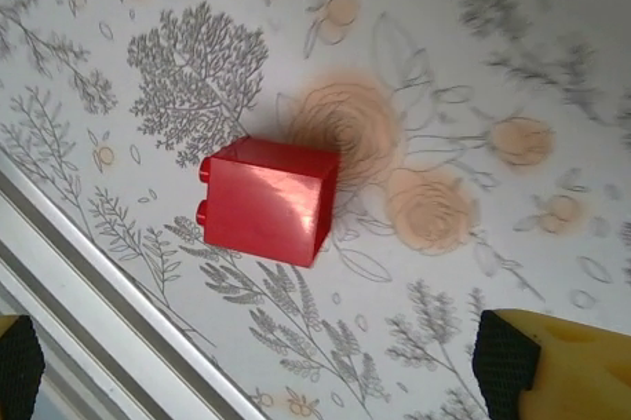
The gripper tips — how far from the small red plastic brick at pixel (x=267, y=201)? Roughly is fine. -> 8 centimeters
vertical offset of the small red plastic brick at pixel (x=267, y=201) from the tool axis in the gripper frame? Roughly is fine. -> down by 2 centimeters
